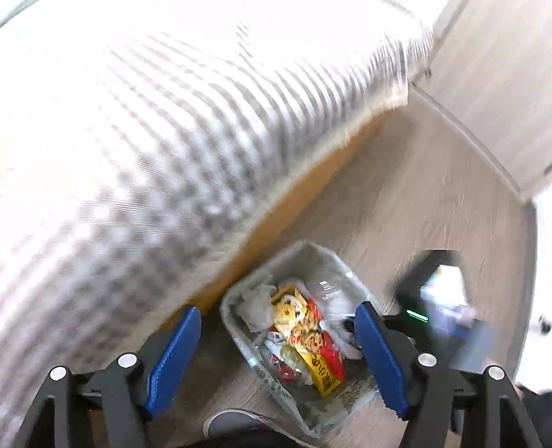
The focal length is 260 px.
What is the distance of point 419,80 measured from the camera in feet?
3.263

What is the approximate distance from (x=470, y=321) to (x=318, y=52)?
0.271m

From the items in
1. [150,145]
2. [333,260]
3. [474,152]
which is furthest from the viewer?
[474,152]

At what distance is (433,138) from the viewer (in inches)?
36.78

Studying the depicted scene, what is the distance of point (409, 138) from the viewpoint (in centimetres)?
88.9

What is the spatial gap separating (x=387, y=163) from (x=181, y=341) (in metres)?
0.849

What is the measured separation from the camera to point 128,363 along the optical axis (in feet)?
0.222

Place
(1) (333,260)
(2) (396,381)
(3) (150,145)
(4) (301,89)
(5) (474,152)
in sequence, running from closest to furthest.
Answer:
(2) (396,381), (3) (150,145), (4) (301,89), (1) (333,260), (5) (474,152)

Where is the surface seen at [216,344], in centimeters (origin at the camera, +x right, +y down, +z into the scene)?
(-12.3, 24.5, 48.9)

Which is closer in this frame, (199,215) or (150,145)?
(150,145)

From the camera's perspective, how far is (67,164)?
104 millimetres

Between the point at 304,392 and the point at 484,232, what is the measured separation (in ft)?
2.834

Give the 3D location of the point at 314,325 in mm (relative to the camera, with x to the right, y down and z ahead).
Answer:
(72, 186, 458)

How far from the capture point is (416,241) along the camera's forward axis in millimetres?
684

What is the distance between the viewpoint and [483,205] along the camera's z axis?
83.4cm

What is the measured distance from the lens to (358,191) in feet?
2.348

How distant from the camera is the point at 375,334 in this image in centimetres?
9.0

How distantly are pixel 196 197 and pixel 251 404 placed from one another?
19.33 inches

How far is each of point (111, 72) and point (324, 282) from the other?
0.442 m

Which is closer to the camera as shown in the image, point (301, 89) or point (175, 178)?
point (175, 178)

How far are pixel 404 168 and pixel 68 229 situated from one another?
0.905 metres

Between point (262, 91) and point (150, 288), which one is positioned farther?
point (262, 91)

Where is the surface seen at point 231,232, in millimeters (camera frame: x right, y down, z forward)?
(-29, 5, 173)
